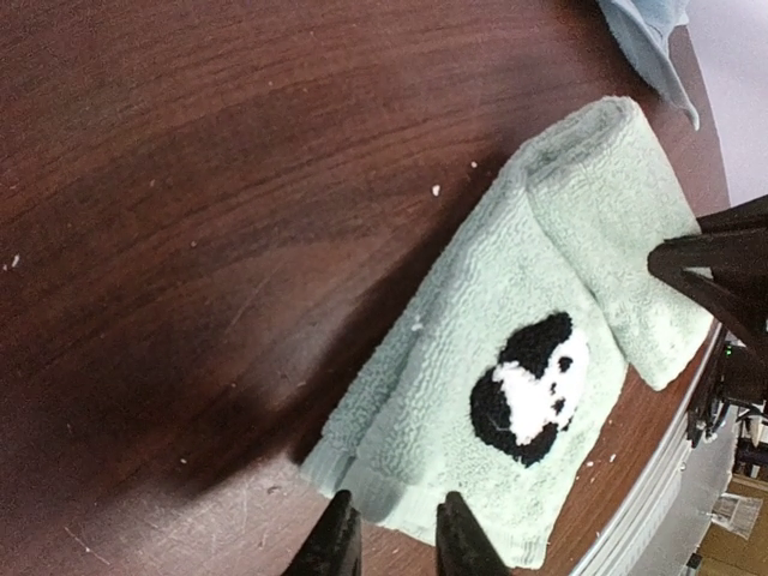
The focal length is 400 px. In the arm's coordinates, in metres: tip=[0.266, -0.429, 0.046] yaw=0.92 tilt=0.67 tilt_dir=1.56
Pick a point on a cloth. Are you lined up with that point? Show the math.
Cloth: pixel (617, 203)
Going straight down, the gripper lands at: (378, 492)
Error right in the picture ~ 0.091 m
Error up in the picture ~ 0.087 m
Picture right, in the arm's axes = (cos(yaw), sin(yaw)) = (cos(0.92), sin(0.92)) = (0.606, 0.796)
Picture up, in the arm's axes = (-sin(yaw), cos(yaw)) = (-0.796, 0.606)
Move = error right * picture right + error up * picture up = 0.091 * (0.606, 0.796) + 0.087 * (-0.796, 0.606) = (-0.014, 0.125) m
Target = tip + move = (0.266, -0.429) + (-0.014, 0.125) = (0.252, -0.304) m
Distance to move = sqrt((-0.014)**2 + 0.125**2) = 0.126 m
Lined up (within 0.02 m)? 0.126 >= 0.02, so no
